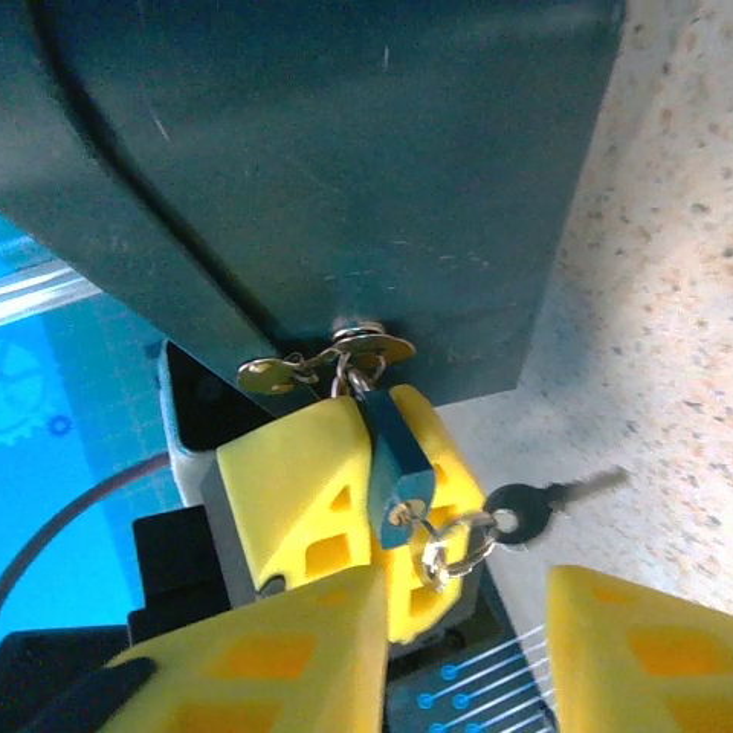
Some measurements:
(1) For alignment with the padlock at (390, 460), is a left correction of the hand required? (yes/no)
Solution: Yes.
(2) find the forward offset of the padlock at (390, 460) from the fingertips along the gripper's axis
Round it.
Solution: I'd say 3 centimetres.
